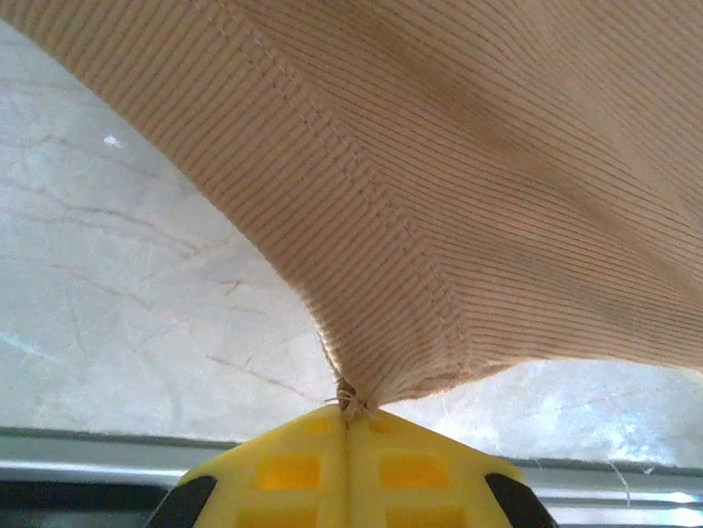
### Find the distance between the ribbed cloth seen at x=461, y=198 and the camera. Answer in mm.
about 96 millimeters

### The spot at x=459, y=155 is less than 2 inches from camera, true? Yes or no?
no

